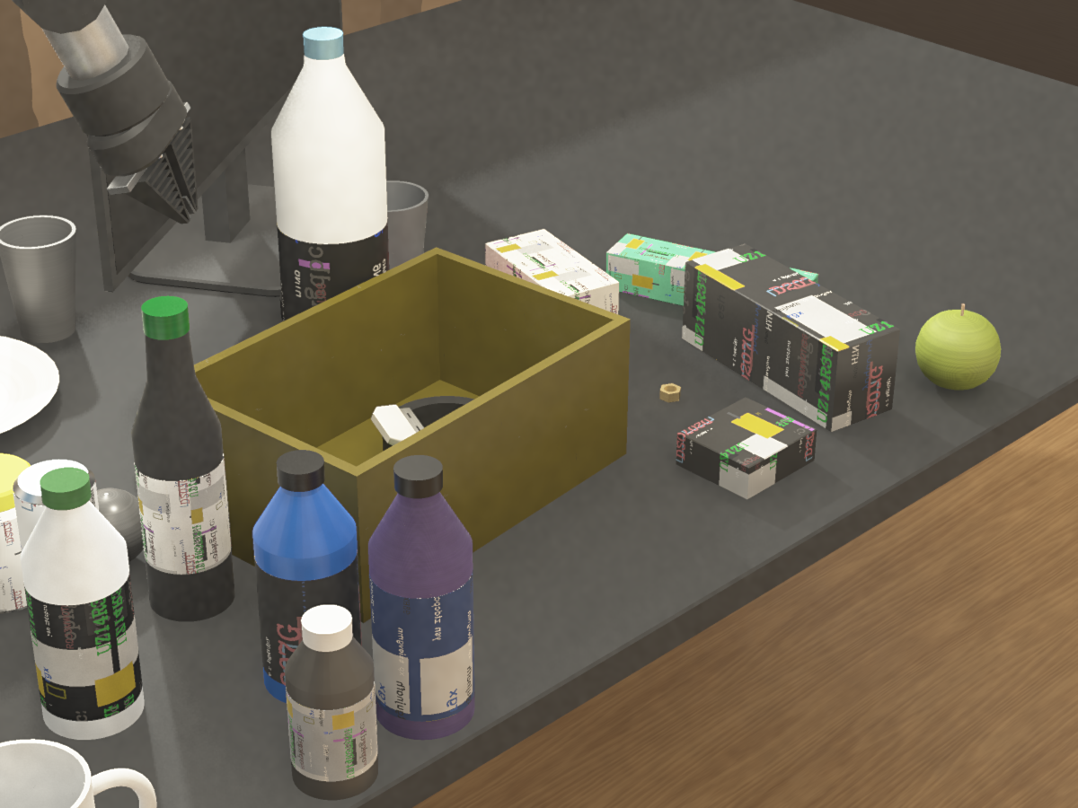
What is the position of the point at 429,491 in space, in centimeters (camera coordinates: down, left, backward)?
(5.3, 6.6, -125.8)

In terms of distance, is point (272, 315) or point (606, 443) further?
point (272, 315)

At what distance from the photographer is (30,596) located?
128.5 centimetres

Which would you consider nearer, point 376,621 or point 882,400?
point 376,621

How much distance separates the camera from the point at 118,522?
1.466m

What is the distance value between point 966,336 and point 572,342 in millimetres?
332

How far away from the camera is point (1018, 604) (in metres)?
2.689

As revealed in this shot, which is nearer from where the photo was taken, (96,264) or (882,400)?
(882,400)

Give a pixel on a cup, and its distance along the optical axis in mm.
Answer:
[40,276], 1761 mm

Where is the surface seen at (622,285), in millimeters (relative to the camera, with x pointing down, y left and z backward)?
(-108, -76, -1886)

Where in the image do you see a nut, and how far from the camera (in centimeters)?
(670, 392), 170.9 centimeters

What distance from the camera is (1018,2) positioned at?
13.672ft

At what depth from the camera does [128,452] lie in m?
1.640

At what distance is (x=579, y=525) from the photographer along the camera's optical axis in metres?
1.549

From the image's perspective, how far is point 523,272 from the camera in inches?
69.21

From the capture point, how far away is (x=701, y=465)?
1604 millimetres

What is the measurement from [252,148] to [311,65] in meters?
0.622

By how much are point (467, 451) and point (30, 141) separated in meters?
0.932

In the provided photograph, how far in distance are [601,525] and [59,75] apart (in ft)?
1.678
